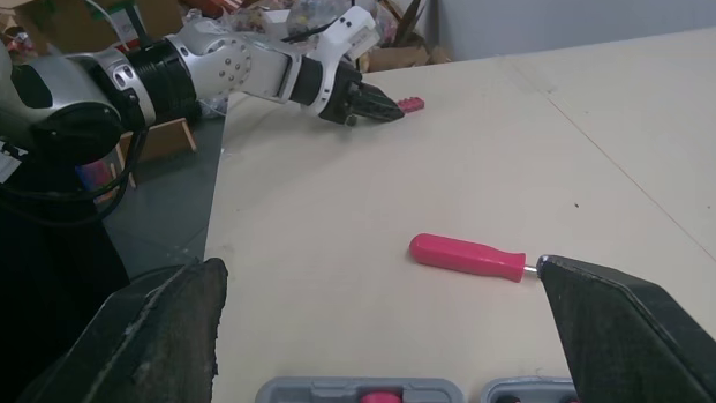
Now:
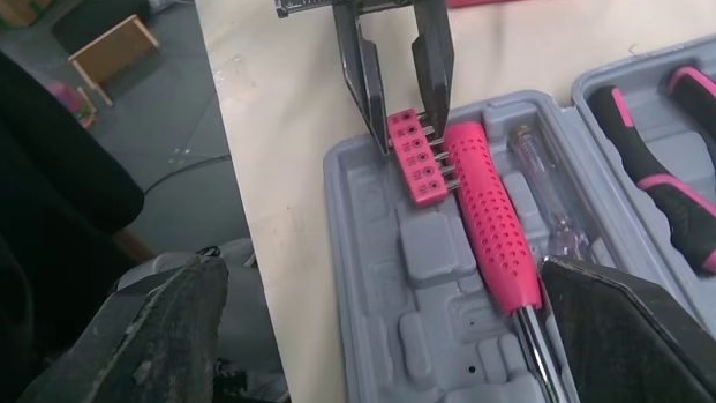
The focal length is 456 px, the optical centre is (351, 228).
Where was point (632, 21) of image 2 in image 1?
hidden
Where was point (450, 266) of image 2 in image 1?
out of view
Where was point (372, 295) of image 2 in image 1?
out of view
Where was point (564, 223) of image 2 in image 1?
out of view
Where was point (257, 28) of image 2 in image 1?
[260, 220]
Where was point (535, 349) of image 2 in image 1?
out of view
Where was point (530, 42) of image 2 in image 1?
[473, 317]
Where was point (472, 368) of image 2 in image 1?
out of view
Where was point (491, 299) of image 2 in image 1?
out of view
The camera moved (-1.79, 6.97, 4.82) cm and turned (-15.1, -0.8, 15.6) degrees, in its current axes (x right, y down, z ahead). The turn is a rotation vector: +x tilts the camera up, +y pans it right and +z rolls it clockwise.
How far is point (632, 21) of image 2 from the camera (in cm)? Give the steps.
Match in image 1: hidden, so can't triangulate
Depth by eye ~ 28.0 cm
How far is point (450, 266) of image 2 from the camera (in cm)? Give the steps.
Match in image 1: out of view, so can't triangulate
Depth by eye ~ 19.4 cm
